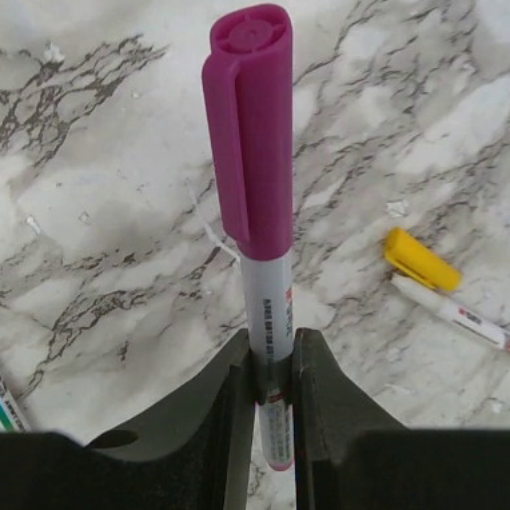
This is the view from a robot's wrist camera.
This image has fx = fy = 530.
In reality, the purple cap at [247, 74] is 1.2 cm wide.
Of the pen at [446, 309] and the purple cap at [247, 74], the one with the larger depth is the pen.
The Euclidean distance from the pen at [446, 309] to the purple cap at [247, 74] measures 19.4 cm.
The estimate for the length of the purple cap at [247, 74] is 3.9 cm.
